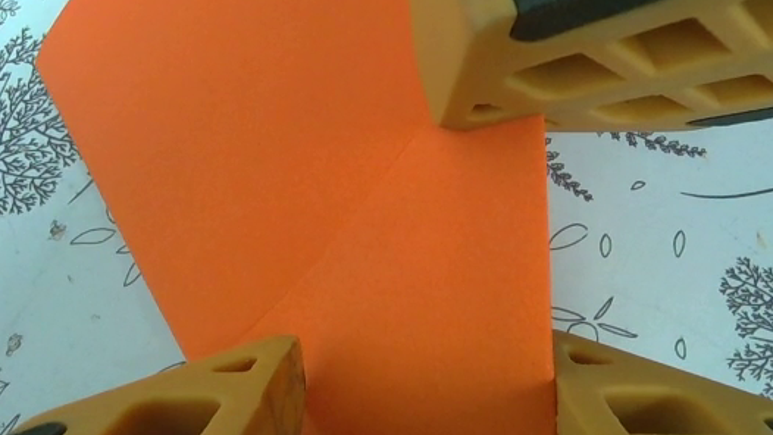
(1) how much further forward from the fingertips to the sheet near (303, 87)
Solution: 3.7 cm
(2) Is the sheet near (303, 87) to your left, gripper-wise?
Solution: Yes
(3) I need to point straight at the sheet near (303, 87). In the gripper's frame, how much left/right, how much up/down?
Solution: Left: 2.1 cm and up: 3.4 cm
